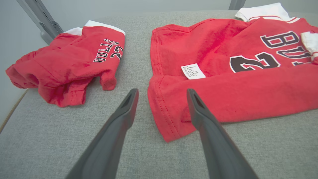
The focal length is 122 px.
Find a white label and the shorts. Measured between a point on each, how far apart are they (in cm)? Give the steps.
White label: pixel (193, 71), depth ≈ 17.7 cm
Shorts: pixel (67, 64), depth ≈ 16.7 cm
Difference in the image plane ≈ 17.9 cm
Depth difference = 17.7 - 16.7 = 1.0 cm
Distance = √(difference in the image plane² + depth difference²) = √(17.9² + 1.0²) = 17.9 cm
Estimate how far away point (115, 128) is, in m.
0.069
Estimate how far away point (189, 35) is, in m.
0.242
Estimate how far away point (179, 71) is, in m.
0.188
